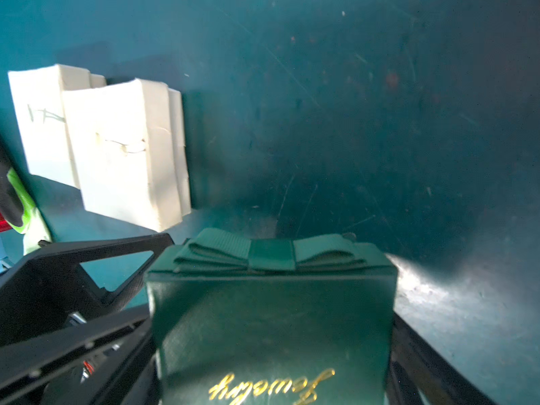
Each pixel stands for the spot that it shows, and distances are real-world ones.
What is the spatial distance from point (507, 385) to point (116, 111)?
9.73 inches

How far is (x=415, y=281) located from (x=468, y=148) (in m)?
0.06

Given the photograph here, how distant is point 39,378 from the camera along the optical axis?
0.08m

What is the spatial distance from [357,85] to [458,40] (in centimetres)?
3.9

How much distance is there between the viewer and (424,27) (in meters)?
0.09

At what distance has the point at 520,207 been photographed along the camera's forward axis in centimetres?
9.4

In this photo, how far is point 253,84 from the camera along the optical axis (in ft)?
0.43

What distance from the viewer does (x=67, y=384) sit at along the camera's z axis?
0.312 feet

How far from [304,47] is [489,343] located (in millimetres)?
161

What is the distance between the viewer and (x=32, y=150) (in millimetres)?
200

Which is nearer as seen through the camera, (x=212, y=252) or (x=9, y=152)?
(x=212, y=252)

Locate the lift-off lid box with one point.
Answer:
(270, 316)

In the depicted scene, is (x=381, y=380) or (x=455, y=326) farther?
(x=455, y=326)

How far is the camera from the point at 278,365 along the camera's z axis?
7.3 cm

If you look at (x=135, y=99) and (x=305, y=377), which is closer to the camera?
(x=305, y=377)

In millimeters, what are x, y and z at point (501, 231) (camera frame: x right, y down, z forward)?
(98, 11, 98)

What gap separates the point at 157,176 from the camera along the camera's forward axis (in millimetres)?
146

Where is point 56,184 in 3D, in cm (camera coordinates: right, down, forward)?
(-26.3, -2.1, 27.5)
